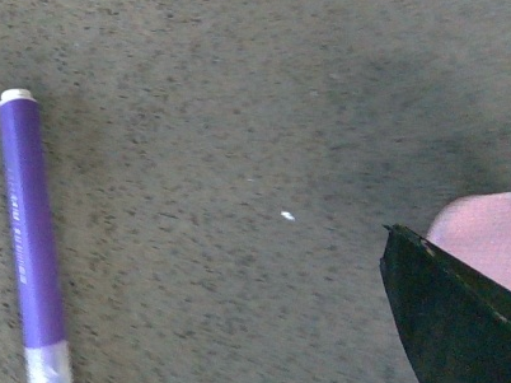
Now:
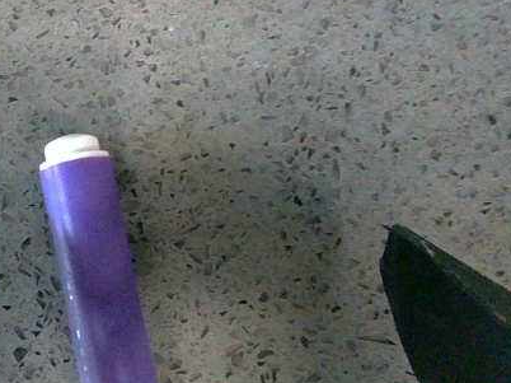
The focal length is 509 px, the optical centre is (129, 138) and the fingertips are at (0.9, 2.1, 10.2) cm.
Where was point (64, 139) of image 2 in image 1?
[13, 90]
